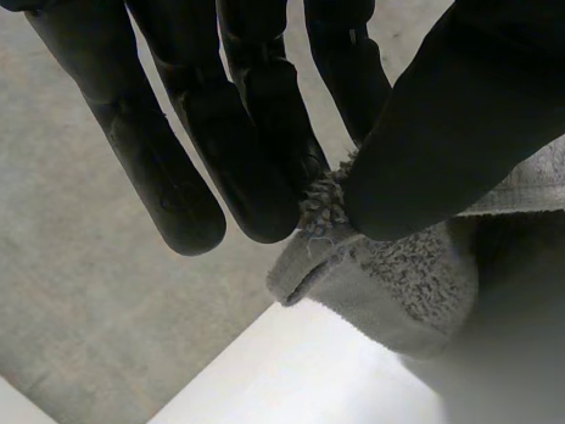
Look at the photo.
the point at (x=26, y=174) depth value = 60.7 cm.
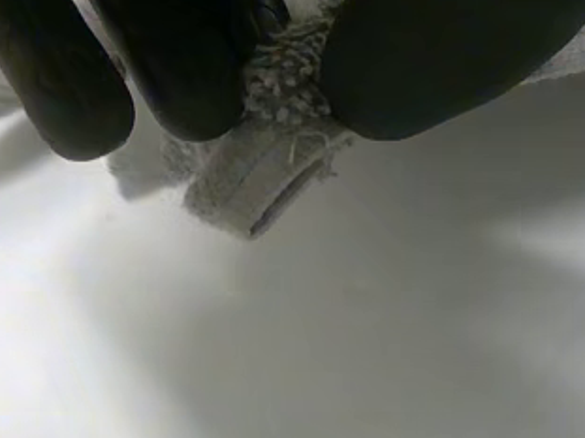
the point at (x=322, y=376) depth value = 15.9 cm.
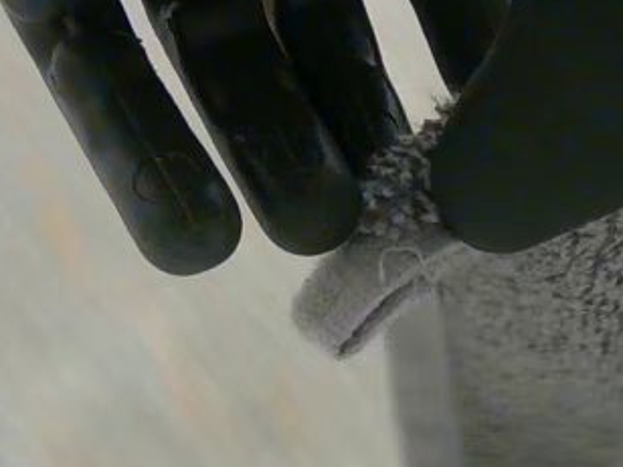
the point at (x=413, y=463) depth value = 53.7 cm.
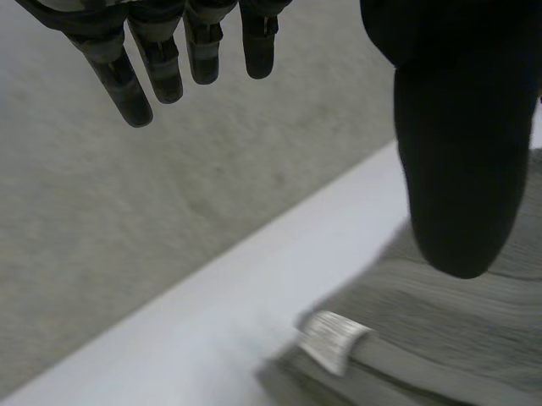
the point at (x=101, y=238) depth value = 57.7 cm.
